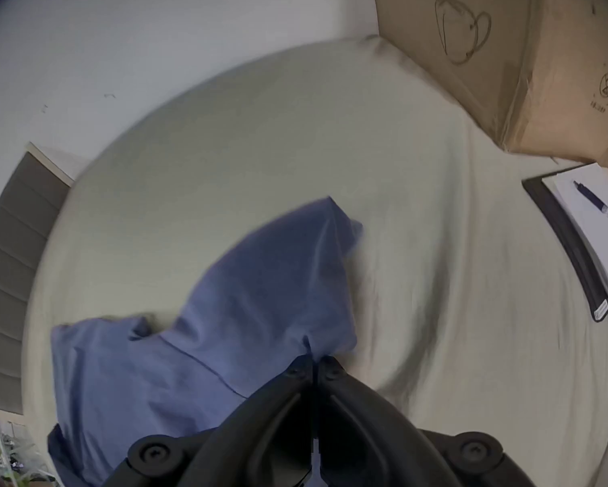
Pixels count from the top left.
What is the distance between the camera and the surface at (477, 184) (inches)?
6.9 in.
How much further away from here is the surface at (489, 144) than the surface at (501, 234) (inches)?
1.9 in.
The surface at (259, 312) and the surface at (220, 135): which of them is farther from the lens?
The surface at (220, 135).
Give me the depth of the surface at (456, 185). Answer in inches.
7.1 in.
